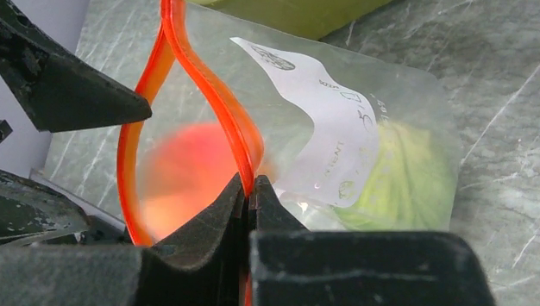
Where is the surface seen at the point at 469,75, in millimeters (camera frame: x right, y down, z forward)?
(180, -70, 336)

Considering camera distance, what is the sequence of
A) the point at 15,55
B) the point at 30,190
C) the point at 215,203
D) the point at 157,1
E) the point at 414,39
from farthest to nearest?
the point at 157,1, the point at 414,39, the point at 15,55, the point at 30,190, the point at 215,203

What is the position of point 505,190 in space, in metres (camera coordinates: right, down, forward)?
(0.197, 0.031, 0.314)

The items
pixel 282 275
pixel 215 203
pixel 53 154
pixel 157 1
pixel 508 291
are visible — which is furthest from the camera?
pixel 53 154

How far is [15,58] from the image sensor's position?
0.193m

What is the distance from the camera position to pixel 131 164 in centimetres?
21.0

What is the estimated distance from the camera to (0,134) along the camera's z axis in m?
0.213

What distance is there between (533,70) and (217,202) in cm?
32.0

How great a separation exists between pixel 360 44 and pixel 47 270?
0.396 meters

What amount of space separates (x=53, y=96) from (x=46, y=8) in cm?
52.6

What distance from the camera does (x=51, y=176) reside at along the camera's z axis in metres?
0.646

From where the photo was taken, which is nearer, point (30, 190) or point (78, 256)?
point (78, 256)

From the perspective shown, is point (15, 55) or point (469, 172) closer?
point (15, 55)

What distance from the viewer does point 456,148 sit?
0.335m

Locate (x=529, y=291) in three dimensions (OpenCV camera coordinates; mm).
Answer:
(204, 109, 299)

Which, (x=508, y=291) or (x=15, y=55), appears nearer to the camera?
(x=15, y=55)

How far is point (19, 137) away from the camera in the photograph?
636 mm

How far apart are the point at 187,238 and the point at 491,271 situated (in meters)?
0.313

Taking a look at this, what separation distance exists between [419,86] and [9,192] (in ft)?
1.096

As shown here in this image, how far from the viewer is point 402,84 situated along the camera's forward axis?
36.1 centimetres

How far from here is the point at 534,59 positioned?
313 mm

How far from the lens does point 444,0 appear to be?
1.158ft

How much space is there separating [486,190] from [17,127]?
27.29 inches
